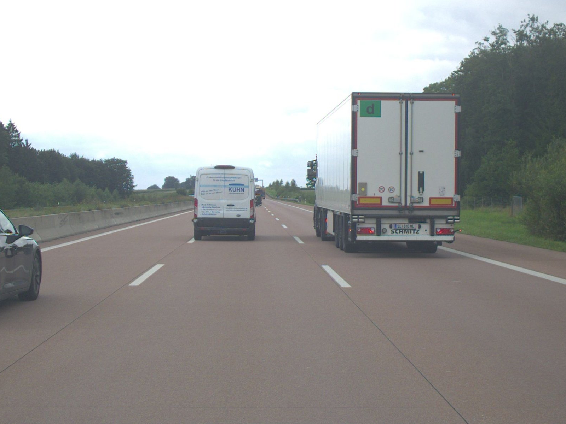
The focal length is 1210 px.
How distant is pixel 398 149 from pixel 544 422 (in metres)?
19.7

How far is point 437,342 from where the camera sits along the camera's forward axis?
12488 mm

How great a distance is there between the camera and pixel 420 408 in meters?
8.72

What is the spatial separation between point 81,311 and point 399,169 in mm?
13359

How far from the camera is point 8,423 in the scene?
804 centimetres

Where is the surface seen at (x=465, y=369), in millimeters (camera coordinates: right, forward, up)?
(1598, 10673, -1376)

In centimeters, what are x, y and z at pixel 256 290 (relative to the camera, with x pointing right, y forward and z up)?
(-41, 1896, -122)

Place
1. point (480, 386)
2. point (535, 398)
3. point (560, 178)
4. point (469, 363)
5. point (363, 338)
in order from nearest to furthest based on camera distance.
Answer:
1. point (535, 398)
2. point (480, 386)
3. point (469, 363)
4. point (363, 338)
5. point (560, 178)

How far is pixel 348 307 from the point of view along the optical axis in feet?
54.0

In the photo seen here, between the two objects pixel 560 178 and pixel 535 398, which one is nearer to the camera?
pixel 535 398

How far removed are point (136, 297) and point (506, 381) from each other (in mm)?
8735

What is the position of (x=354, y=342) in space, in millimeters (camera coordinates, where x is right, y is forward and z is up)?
(741, 12536, -1341)

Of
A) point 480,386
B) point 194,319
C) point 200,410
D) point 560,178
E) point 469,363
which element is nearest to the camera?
point 200,410

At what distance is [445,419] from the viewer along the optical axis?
831 centimetres

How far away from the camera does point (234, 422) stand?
8152mm

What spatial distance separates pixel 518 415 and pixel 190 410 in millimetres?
2307

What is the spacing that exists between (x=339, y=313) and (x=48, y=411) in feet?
24.6

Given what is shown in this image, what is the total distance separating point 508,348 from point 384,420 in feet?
14.0

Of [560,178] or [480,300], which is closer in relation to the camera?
[480,300]

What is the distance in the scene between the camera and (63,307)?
16139 mm

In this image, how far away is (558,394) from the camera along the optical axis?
9.44 metres

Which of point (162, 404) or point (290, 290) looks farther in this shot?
point (290, 290)

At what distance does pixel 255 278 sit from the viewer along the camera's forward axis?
21.8 m
